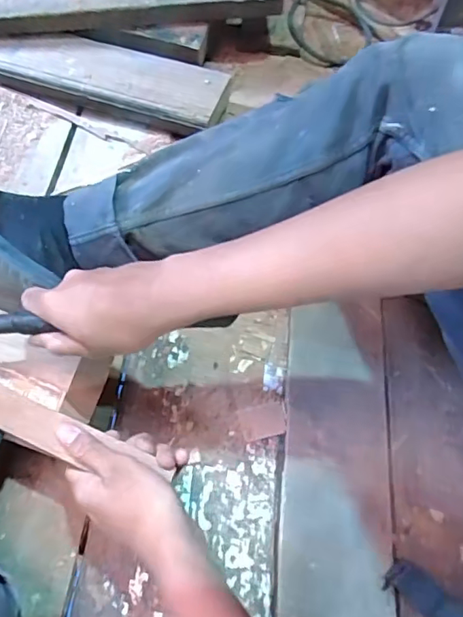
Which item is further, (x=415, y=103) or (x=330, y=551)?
(x=330, y=551)

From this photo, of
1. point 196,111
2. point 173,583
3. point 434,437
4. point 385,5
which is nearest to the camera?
point 173,583

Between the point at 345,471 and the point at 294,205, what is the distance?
0.268 metres

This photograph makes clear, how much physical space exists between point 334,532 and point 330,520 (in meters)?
0.010

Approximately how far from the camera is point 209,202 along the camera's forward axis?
494 mm

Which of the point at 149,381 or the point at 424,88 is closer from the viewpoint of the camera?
the point at 424,88

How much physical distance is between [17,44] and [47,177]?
233 millimetres

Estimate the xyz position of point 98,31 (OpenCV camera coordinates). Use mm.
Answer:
(-206, -430, 734)

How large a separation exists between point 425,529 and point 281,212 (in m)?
0.324

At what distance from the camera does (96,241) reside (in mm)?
495

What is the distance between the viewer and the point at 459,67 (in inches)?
17.38

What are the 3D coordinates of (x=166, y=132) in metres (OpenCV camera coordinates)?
(-0.098, -0.262, 0.734)

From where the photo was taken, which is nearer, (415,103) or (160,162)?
(415,103)

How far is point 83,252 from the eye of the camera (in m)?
0.501

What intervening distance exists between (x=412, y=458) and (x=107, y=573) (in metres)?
0.316

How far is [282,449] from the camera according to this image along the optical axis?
22.36 inches

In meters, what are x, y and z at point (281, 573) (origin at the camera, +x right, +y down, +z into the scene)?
(0.040, 0.232, 0.518)

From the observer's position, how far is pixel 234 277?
334mm

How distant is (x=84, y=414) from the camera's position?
19.00 inches

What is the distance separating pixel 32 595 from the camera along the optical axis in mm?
497

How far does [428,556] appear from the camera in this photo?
53.3 centimetres

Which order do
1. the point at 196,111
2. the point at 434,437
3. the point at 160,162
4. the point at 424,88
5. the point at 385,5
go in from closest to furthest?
the point at 424,88 < the point at 160,162 < the point at 434,437 < the point at 196,111 < the point at 385,5

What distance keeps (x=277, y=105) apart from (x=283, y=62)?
346mm
